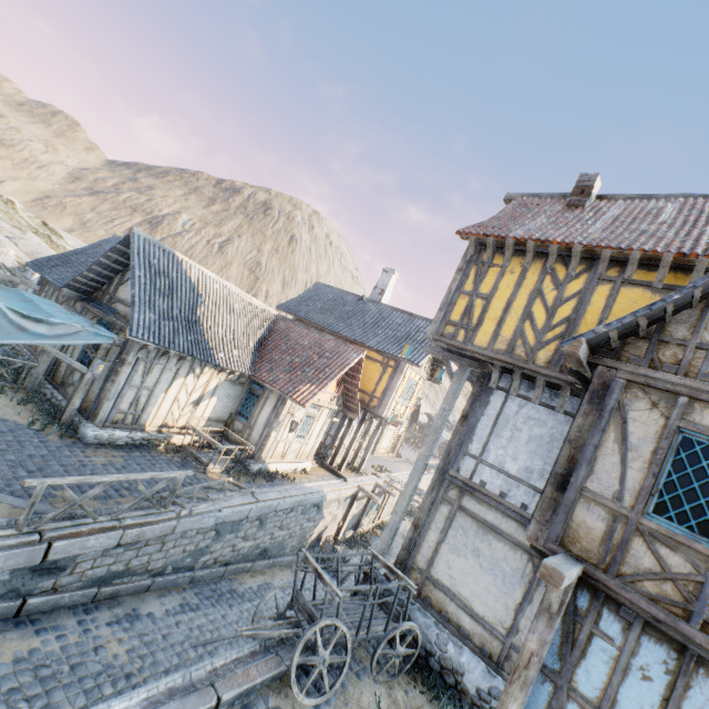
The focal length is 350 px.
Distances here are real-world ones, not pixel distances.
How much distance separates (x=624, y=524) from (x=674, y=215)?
773 centimetres

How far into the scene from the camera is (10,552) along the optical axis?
595 centimetres

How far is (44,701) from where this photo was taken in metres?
5.42

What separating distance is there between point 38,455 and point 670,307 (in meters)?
13.3

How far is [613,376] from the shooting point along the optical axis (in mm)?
5652

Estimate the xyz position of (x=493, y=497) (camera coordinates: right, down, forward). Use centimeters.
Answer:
(317, 328, 809)

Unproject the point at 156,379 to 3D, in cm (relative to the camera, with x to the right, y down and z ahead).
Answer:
(-663, 84, 1189)

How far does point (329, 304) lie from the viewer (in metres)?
22.5

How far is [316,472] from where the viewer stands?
1781 centimetres

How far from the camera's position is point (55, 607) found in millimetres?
6977

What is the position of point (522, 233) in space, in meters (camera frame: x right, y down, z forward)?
(4.22, -3.05, 8.91)

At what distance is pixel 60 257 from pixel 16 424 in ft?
32.3

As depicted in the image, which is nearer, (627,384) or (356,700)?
(627,384)

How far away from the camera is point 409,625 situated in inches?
275

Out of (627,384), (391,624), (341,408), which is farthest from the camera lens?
(341,408)

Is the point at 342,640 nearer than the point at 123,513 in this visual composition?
Yes

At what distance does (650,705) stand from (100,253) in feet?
70.7

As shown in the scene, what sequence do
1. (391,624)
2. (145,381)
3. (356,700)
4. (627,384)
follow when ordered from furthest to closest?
(145,381)
(391,624)
(356,700)
(627,384)

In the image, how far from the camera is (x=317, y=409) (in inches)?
646

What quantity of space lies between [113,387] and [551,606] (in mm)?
11966

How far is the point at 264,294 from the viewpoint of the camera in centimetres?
7425

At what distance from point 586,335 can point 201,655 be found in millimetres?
10222

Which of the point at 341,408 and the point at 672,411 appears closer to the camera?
the point at 672,411
